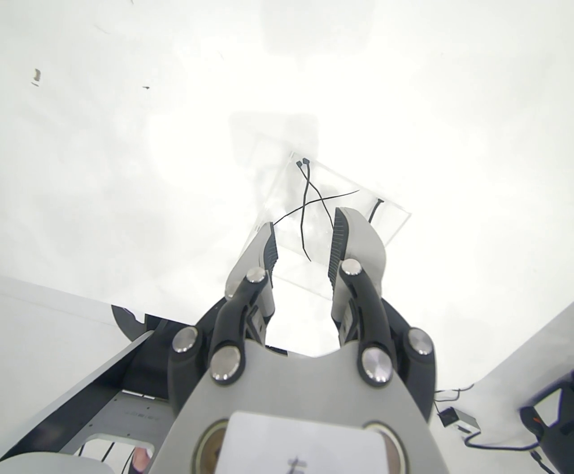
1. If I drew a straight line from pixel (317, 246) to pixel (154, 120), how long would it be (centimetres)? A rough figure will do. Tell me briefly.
Around 17 cm.
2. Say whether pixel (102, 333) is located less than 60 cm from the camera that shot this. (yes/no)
no
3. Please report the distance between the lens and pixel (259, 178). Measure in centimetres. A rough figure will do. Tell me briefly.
Approximately 17 cm.
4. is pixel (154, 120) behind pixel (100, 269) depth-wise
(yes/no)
no
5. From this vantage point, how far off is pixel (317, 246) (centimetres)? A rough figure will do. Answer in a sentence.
I'd say 19 cm.
